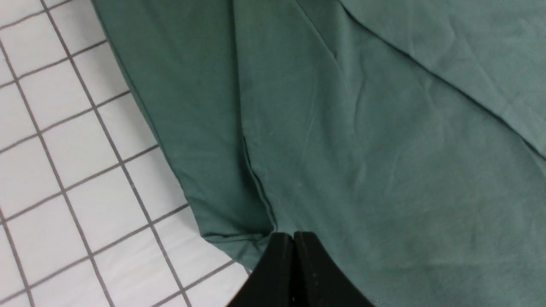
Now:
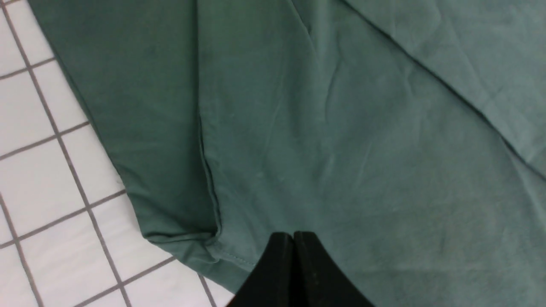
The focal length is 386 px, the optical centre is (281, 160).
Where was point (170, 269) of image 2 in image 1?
[225, 274]
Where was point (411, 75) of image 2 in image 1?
[431, 88]
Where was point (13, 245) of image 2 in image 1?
[88, 260]
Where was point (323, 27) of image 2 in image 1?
[346, 50]
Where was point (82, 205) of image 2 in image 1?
[146, 222]
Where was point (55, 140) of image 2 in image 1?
[119, 167]
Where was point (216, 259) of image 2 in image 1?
hidden
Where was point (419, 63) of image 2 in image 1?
[437, 76]
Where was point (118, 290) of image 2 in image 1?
[180, 295]
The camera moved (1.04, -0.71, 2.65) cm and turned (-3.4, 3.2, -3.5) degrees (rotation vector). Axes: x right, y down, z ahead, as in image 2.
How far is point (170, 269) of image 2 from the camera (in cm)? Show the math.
Same point in image 1: (225, 274)
Lens distortion: small
Corrected for the turn = (225, 274) rotated by (3.4, -3.2, 3.5) degrees = (198, 246)
Disparity in x = 198 - 170 = 28 px
Pixels from centre = 198 - 281 = -83 px
Depth = (focal length * move right - pixels from centre * move ahead) / disparity = (386 * 1.04 - (-83) * 2.65) / 28 = (401.44 - (-219.95)) / 28 = 621.39 / 28 = 22.2 cm
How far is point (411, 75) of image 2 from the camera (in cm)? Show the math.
Same point in image 1: (431, 88)
Lens distortion: small
Corrected for the turn = (431, 88) rotated by (3.4, -3.2, 3.5) degrees = (413, 74)
Disparity in x = 413 - 411 = 2 px, too small to triangulate
Estimated depth ~ 26.5 cm
